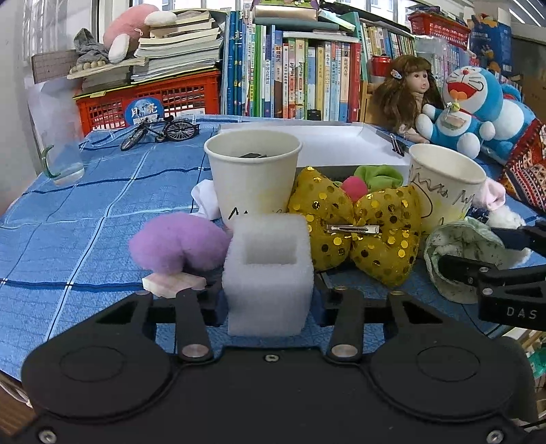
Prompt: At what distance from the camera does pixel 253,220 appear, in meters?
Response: 0.147

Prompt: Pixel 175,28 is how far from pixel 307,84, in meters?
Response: 0.371

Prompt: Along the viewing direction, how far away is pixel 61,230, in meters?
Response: 0.225

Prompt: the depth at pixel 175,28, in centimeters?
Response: 45.1

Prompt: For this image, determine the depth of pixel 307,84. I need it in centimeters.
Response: 60.4

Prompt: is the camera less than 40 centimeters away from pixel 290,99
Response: no

